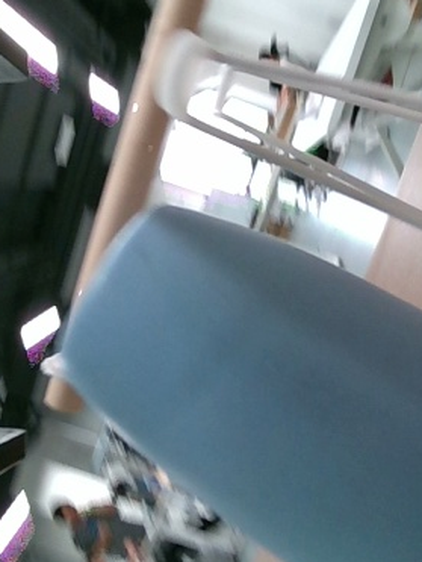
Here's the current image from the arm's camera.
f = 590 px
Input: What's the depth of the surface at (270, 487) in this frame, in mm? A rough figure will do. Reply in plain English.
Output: I'd say 128 mm.
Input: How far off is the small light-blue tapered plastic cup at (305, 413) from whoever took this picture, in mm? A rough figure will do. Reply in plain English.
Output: That's 125 mm.
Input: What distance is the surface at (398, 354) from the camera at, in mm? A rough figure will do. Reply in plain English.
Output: The camera is 132 mm from the surface at (398, 354).
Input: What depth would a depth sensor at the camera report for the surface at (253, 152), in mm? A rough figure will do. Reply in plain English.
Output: 156 mm from the camera.
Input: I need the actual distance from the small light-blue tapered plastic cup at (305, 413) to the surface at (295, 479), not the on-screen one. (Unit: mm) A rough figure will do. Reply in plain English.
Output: Around 14 mm, point to point.
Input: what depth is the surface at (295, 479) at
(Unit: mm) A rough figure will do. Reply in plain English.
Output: About 126 mm from the camera.
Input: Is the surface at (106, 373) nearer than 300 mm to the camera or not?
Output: yes
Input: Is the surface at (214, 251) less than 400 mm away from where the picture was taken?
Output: yes
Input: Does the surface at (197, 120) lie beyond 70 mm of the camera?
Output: yes
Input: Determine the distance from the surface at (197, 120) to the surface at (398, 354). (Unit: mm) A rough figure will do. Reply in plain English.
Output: Straight line: 76 mm.
